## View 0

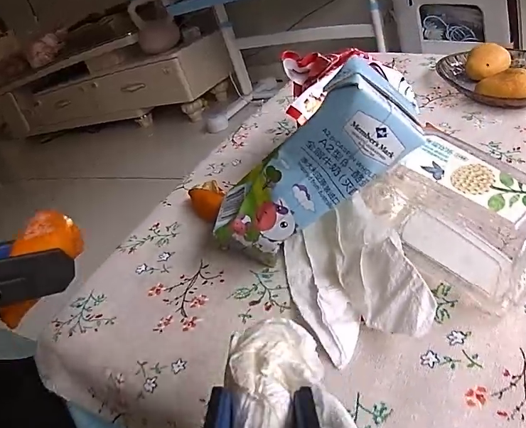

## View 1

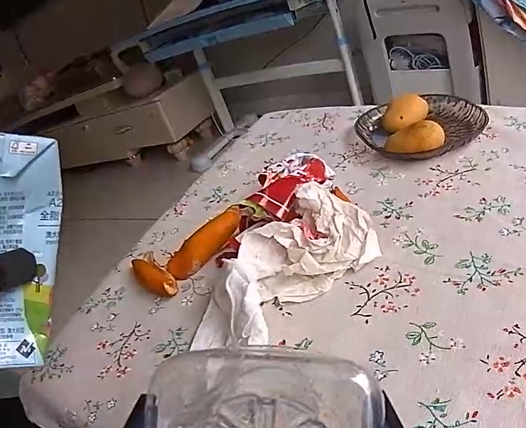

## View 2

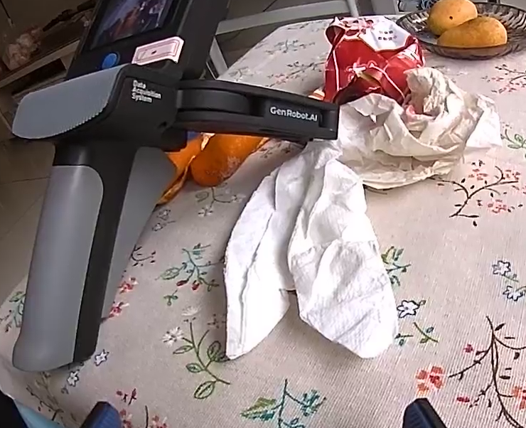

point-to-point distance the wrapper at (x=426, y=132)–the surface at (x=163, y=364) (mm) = 172
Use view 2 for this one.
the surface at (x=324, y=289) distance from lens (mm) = 172
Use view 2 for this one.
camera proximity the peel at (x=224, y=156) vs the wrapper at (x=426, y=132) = wrapper
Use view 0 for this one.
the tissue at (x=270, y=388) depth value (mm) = 110
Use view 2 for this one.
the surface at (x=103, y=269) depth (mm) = 188
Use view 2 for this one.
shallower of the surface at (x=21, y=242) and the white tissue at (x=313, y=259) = white tissue at (x=313, y=259)
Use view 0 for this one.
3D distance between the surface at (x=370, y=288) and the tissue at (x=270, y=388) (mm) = 115
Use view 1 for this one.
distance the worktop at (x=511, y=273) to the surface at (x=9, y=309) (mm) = 316
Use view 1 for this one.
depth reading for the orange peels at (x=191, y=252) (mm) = 384
